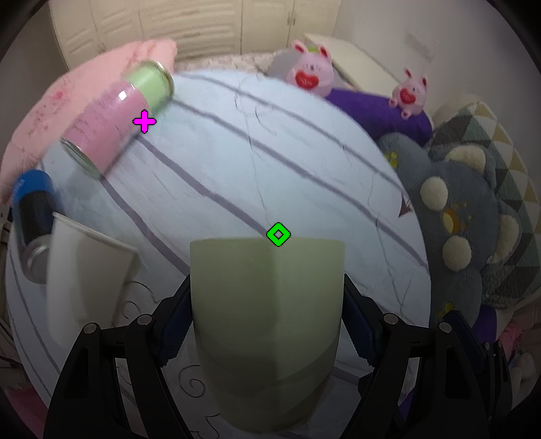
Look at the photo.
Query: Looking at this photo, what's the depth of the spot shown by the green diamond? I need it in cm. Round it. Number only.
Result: 16
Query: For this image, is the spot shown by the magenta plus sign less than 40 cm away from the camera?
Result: Yes.
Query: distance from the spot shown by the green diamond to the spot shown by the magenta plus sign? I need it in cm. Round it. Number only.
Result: 19
